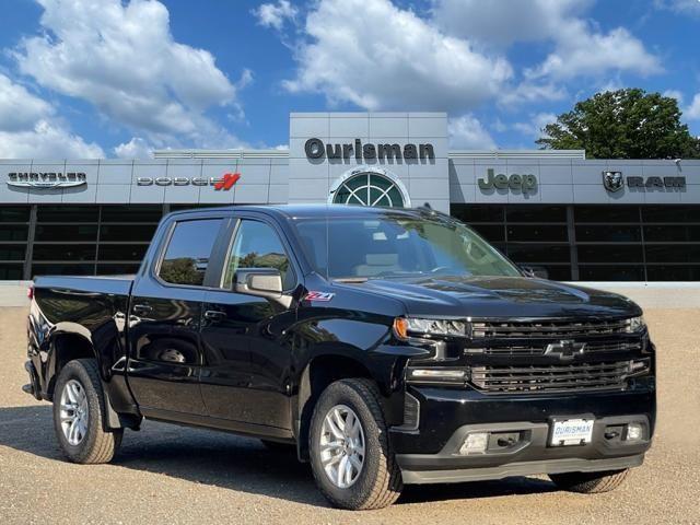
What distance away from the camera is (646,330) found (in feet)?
17.4

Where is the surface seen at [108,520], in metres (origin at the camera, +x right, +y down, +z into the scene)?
(-1.42, 1.52, 4.87)

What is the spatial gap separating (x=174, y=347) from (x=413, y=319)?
91.6 inches

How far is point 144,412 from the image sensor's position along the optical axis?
6.62 meters

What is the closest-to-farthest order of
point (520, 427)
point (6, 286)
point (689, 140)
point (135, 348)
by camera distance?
point (520, 427), point (135, 348), point (6, 286), point (689, 140)

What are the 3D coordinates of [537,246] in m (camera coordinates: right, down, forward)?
(9.36, -0.79, 41.12)

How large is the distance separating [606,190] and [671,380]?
29.8 metres

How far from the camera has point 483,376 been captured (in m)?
4.55

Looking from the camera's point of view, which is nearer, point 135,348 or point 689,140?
point 135,348

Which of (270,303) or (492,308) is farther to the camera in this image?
(270,303)

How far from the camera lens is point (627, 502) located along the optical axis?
17.7ft

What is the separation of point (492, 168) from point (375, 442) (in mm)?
37383

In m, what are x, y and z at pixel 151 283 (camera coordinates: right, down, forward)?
(-1.60, 0.17, 6.64)

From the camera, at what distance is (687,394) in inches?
469

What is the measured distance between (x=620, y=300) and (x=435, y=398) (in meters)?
1.51

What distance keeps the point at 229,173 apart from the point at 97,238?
739 cm

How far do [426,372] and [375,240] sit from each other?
1.60 m

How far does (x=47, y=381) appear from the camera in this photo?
762 cm

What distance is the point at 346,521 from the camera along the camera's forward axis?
4.63 meters

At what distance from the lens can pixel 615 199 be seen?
1619 inches

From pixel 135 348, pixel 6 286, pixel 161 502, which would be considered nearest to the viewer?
pixel 161 502

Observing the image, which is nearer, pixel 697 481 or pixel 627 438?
pixel 627 438

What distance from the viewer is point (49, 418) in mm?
10492
